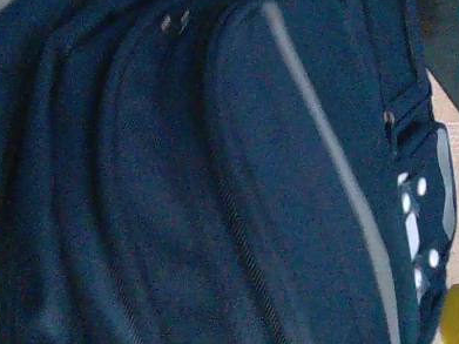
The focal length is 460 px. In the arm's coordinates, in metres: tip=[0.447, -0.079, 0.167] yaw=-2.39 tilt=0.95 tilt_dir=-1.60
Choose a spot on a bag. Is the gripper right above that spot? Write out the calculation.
Bag: pixel (222, 150)
Where the gripper would land: (37, 262)
Error right in the image ≈ 0.043 m
Error up in the image ≈ 0.039 m
Image right, in the arm's axes = (cos(yaw), sin(yaw)) = (cos(-2.39), sin(-2.39)) = (-0.731, -0.683)
Image up, in the arm's axes = (-sin(yaw), cos(yaw)) = (0.683, -0.731)
Move = error right * image right + error up * image up = 0.043 * (-0.731, -0.683) + 0.039 * (0.683, -0.731) = (-0.005, -0.058) m
Target = tip + move = (0.447, -0.079) + (-0.005, -0.058) = (0.442, -0.137) m
Distance to move = sqrt((-0.005)^2 + (-0.058)^2) = 0.058 m
Lined up (within 0.02 m)? 0.058 >= 0.02, so no
